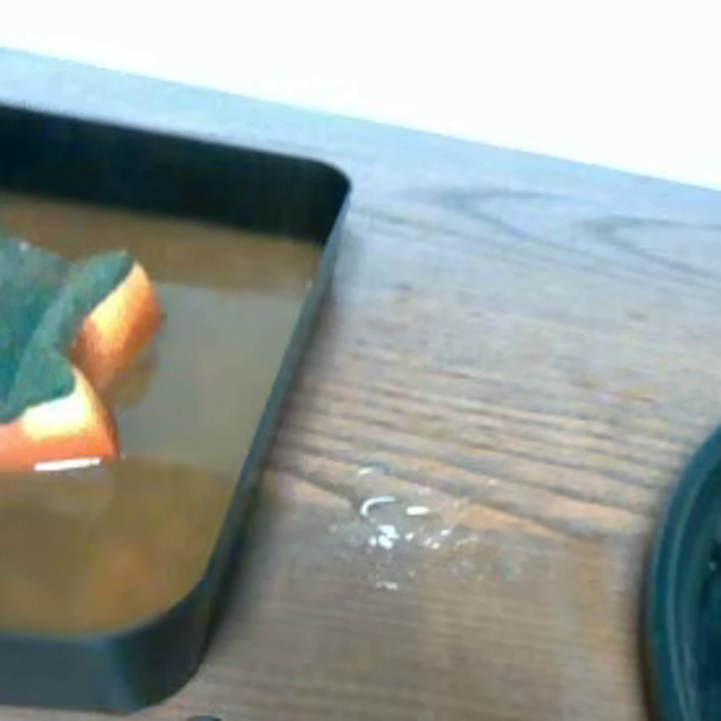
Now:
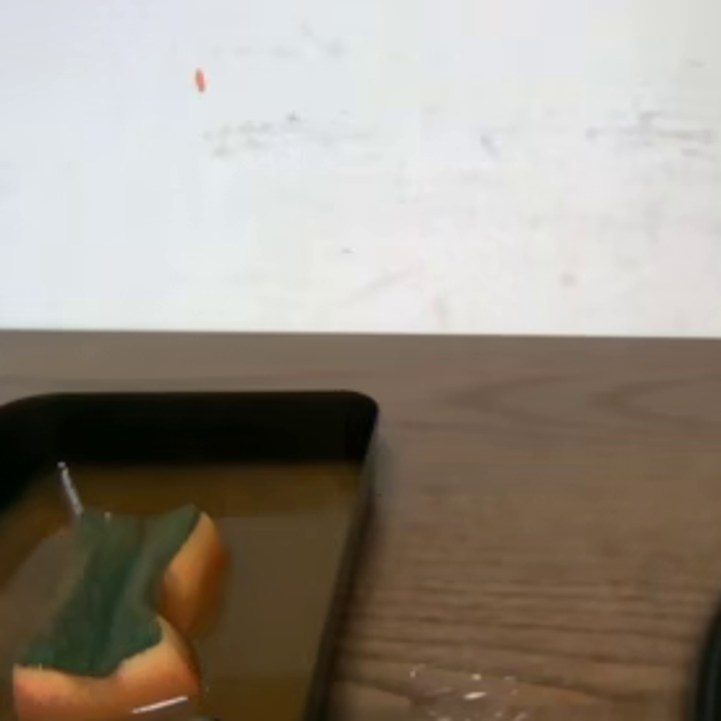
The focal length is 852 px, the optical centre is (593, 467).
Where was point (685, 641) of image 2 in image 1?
[653, 488]
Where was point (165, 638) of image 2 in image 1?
[79, 391]
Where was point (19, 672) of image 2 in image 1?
out of view
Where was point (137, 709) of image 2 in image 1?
[40, 464]
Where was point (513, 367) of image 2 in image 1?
[500, 175]
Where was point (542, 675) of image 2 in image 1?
[496, 498]
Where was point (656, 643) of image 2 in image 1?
[622, 486]
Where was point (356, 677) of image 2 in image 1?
[293, 469]
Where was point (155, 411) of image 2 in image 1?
[90, 142]
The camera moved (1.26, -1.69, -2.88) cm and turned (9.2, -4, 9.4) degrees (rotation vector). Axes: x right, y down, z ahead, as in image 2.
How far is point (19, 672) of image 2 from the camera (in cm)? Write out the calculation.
Match in image 1: out of view, so can't triangulate
Depth by eye ≈ 28.3 cm
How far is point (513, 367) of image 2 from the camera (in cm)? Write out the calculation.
Match in image 1: (500, 175)
Lens distortion: small
Without the rotation = (500, 175) rotated by (-9.2, 4, -9.4) degrees = (529, 335)
Shift in y = 335 - 367 = -32 px
Pixels from centre = 335 - 467 = -132 px
Depth = (focal length × move down - pixels from centre × move ahead) / shift = (852 × (-1.69) - (-132) × (-2.88)) / (-32) = (-1439.88 - 380.16) / (-32) = -1820.04 / (-32) = 56.9 cm
